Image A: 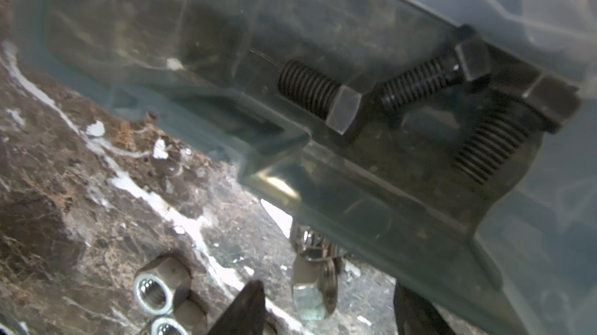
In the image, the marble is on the left.
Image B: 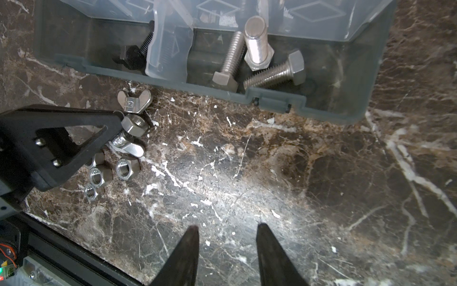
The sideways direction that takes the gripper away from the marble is left.
